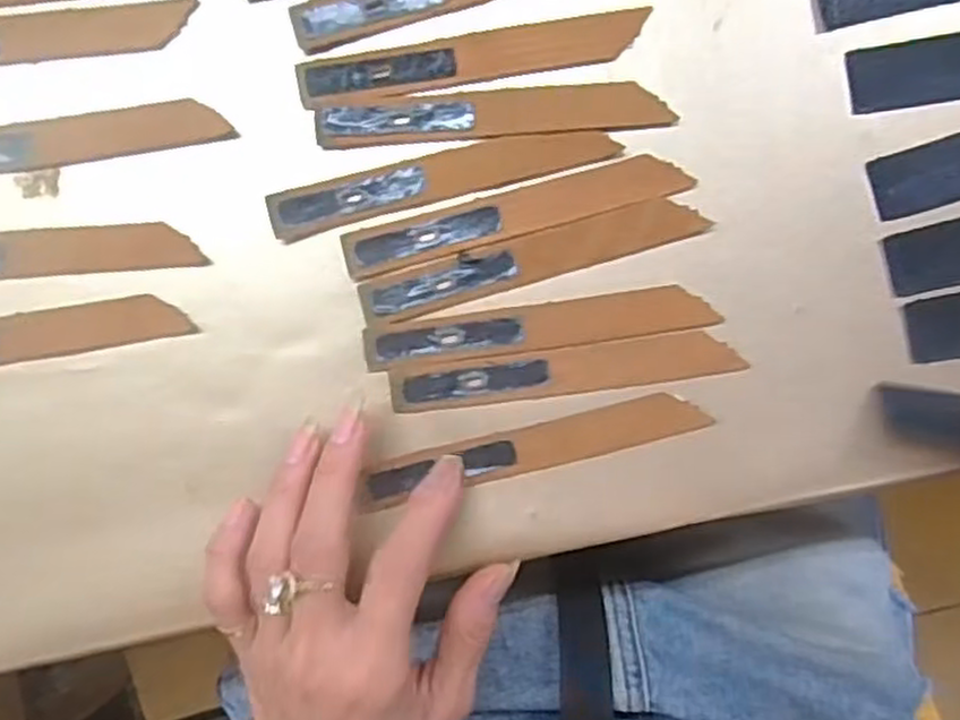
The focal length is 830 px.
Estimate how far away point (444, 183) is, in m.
0.294
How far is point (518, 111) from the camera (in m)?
0.294
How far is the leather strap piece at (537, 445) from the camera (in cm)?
30.2
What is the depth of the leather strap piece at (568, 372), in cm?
29.8
